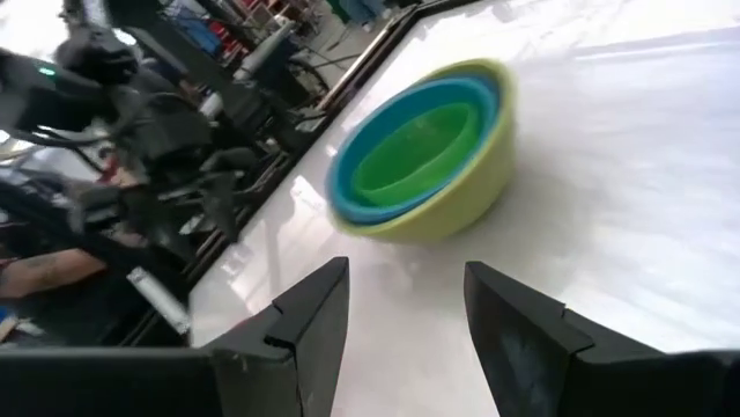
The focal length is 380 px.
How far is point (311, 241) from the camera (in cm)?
54.3
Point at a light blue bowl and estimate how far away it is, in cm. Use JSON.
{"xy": [460, 88], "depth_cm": 32.2}
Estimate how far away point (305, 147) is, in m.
0.81
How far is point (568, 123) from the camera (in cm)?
32.7
